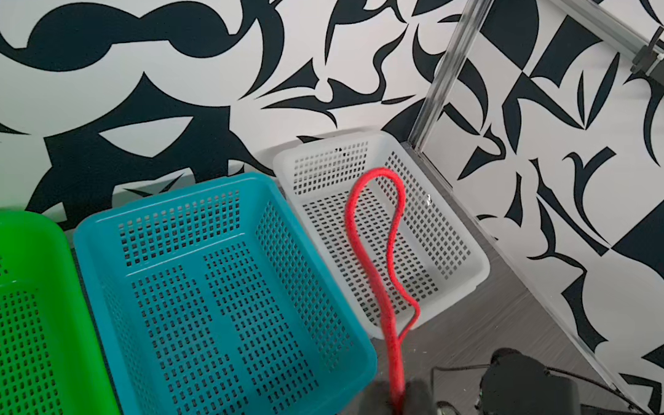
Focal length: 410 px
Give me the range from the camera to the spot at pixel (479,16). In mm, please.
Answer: 784 millimetres.
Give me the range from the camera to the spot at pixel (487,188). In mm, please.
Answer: 907 millimetres.
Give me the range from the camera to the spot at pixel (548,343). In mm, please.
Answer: 741 millimetres.
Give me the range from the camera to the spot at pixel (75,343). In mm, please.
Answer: 514 millimetres.
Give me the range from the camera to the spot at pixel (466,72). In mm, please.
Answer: 866 millimetres.
